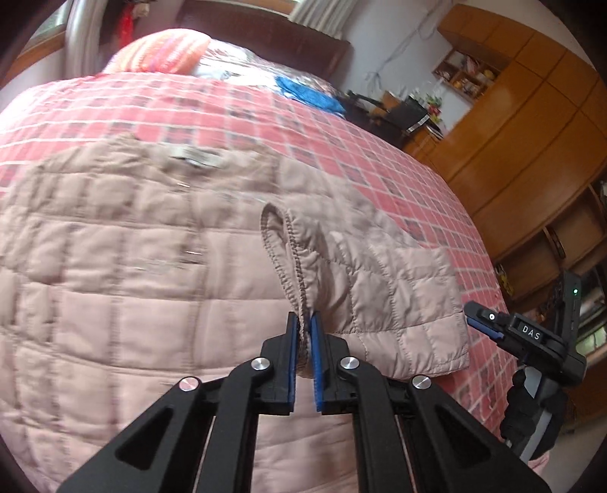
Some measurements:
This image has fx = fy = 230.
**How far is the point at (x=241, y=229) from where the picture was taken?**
Somewhere near 20.8cm.

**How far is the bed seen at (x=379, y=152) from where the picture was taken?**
Somewhere near 49.2cm.

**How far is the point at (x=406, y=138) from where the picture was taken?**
Somewhere near 186.8cm.

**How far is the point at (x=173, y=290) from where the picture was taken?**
Somewhere near 15.1cm.

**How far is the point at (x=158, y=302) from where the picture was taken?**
Somewhere near 14.0cm.

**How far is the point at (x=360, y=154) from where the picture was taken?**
Somewhere near 42.6cm.

